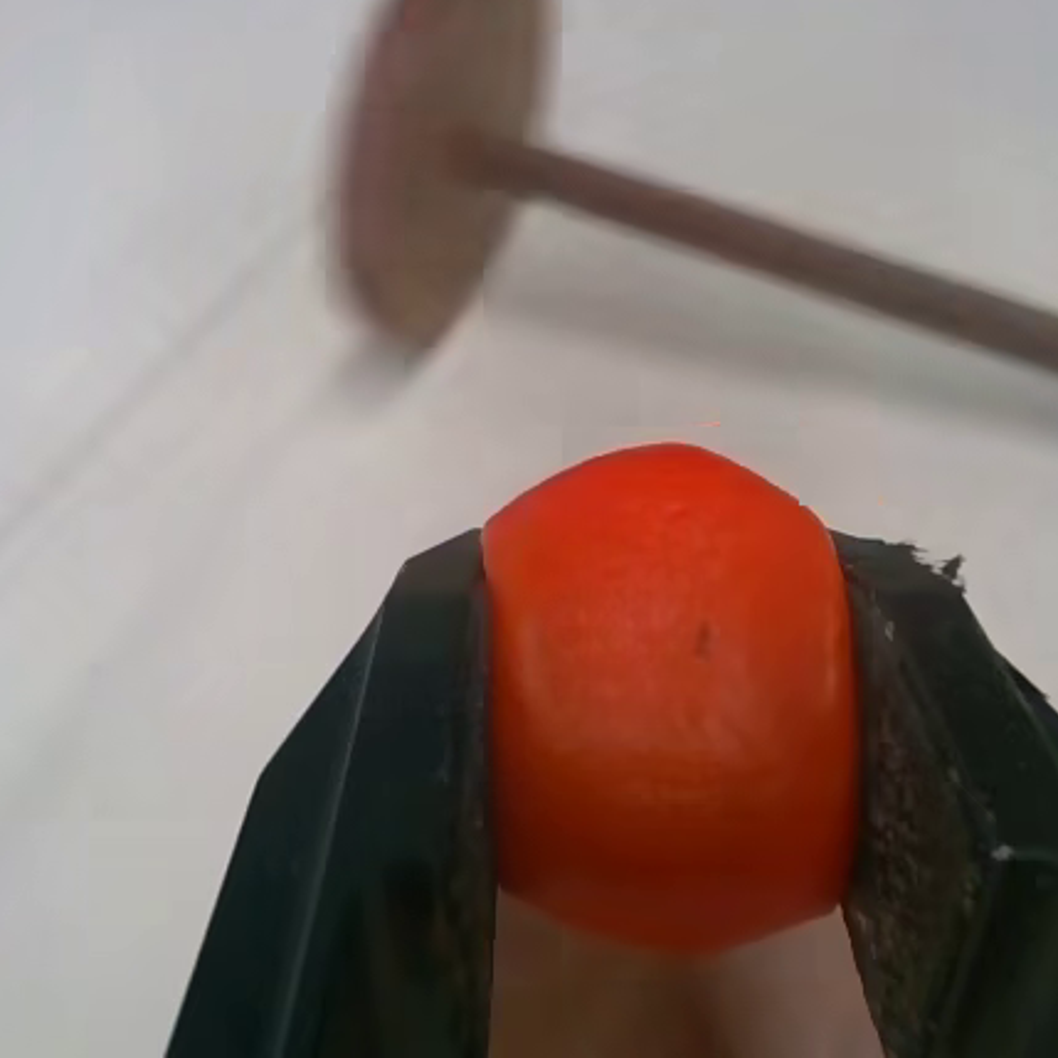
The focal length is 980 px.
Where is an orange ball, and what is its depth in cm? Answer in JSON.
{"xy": [674, 706], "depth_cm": 7.3}
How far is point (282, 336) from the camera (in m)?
0.244
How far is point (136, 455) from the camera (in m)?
0.224
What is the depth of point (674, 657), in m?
0.074
